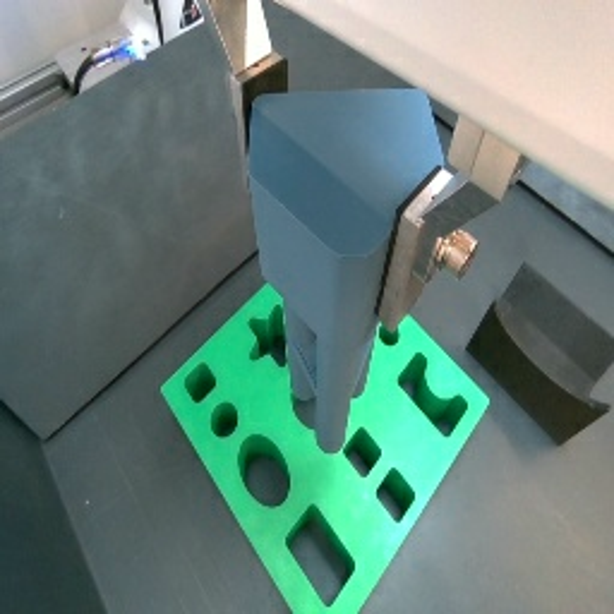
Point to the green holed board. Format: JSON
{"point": [229, 387]}
